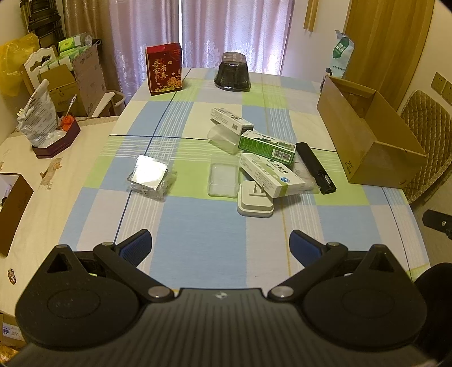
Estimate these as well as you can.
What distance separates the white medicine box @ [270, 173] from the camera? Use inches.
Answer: ~14.2 inches.
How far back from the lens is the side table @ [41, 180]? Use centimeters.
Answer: ~69.9 centimeters.
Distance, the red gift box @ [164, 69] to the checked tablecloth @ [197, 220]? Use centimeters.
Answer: ~47.4 centimeters.
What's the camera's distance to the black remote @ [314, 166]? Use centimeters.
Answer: ~43.9 centimeters.
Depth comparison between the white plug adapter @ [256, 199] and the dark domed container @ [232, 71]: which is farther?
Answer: The dark domed container.
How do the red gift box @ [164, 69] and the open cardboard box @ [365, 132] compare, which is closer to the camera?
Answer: The open cardboard box.
